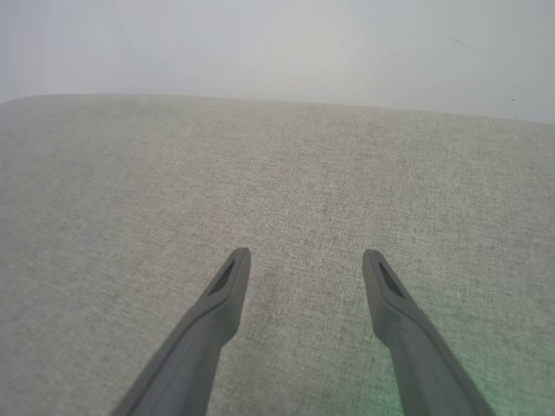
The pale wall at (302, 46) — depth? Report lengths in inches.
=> 15.4 in
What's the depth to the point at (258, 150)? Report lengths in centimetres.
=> 20.7 cm
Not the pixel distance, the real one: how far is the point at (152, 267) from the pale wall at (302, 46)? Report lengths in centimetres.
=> 36.7 cm
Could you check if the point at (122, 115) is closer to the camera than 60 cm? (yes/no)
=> yes
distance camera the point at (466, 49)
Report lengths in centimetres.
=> 31.7 cm
